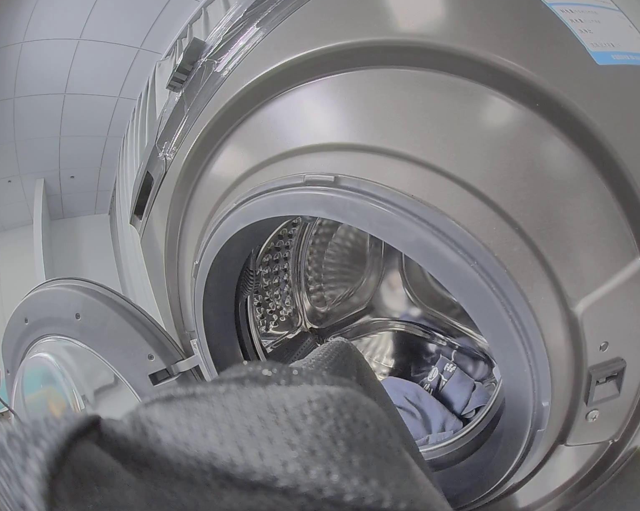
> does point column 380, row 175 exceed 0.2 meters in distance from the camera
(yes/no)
No
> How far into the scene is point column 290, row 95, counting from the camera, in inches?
4.4 inches
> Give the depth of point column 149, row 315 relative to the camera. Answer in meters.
0.249 meters
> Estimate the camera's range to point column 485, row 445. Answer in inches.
3.8 inches
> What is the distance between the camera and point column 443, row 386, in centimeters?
30.5 centimeters
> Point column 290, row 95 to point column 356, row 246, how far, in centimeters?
33.7 centimeters
